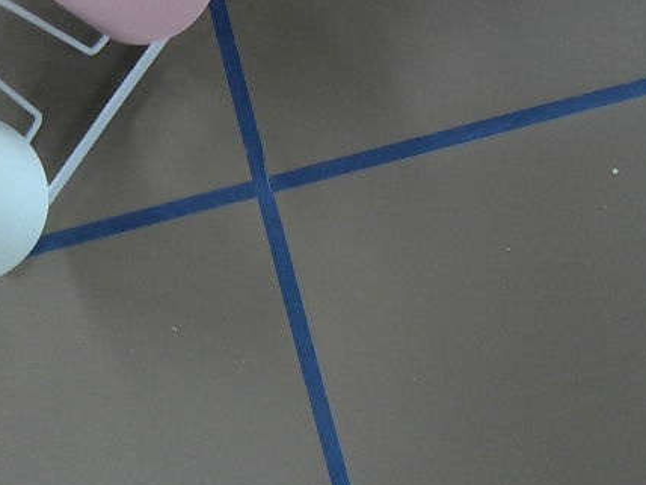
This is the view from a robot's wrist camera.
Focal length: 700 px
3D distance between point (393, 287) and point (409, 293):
0.4 in
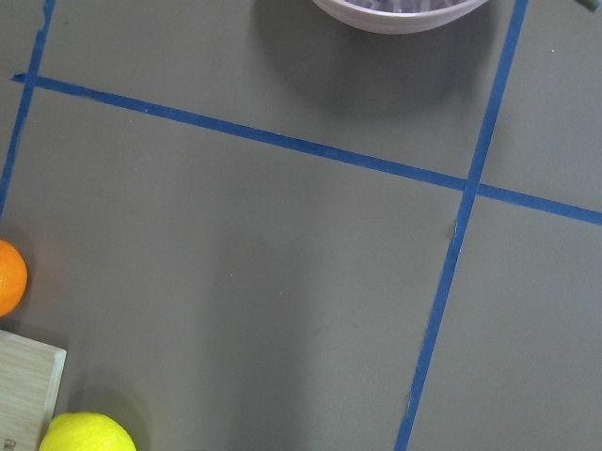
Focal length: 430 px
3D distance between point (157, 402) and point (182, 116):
10.0 in
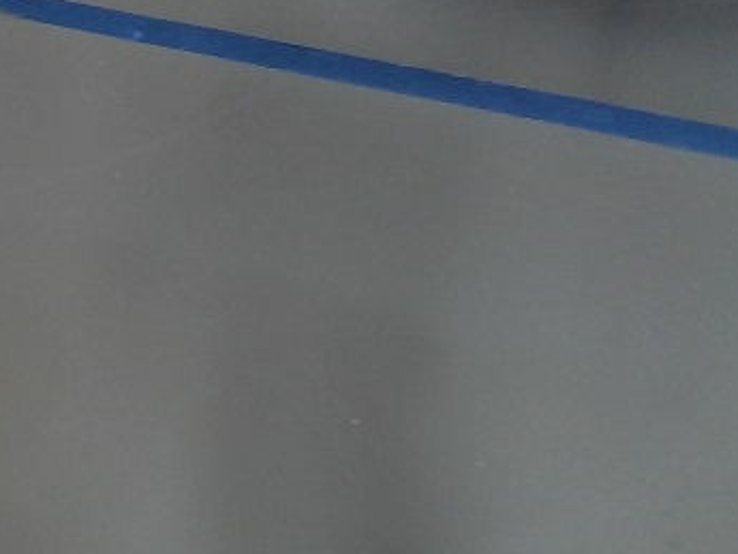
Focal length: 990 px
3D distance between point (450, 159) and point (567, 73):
1.9 in
